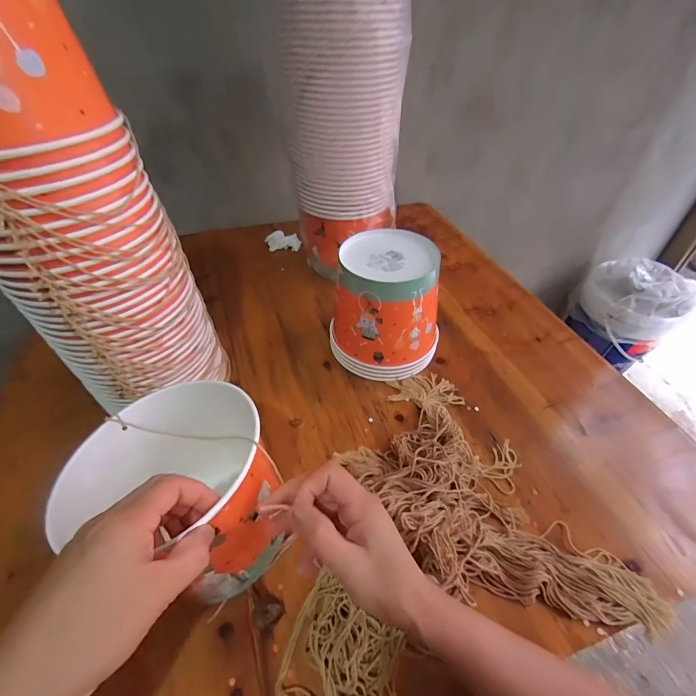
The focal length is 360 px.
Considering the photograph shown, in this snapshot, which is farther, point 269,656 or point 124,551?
point 269,656

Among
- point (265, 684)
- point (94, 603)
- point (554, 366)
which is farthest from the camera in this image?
point (554, 366)

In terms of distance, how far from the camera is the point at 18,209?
26.9cm

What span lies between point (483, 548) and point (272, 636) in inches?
8.48

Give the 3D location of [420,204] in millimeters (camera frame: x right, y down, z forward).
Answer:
(183, -363, 915)

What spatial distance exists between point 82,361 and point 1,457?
0.18 m

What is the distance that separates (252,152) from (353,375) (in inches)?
21.23

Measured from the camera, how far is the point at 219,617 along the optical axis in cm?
33.3

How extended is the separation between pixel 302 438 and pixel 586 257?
48.62 inches

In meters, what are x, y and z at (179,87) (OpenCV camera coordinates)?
(-0.304, -0.471, 0.653)

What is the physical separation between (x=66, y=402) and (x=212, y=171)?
51.0cm

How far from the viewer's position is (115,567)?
18.4 cm

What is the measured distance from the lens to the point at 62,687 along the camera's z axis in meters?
0.16

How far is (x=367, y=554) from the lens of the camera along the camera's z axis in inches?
9.58

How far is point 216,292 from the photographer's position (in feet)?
2.14

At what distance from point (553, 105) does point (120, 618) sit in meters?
1.31

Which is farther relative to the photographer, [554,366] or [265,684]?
[554,366]

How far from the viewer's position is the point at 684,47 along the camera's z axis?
0.86 metres

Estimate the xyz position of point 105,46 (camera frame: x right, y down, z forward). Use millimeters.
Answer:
(-385, -478, 573)

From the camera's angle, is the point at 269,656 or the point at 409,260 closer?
the point at 269,656

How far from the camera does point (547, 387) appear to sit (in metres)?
0.51

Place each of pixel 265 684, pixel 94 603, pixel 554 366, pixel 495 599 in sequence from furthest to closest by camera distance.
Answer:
pixel 554 366 > pixel 495 599 > pixel 265 684 > pixel 94 603

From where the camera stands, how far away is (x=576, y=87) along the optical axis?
921mm
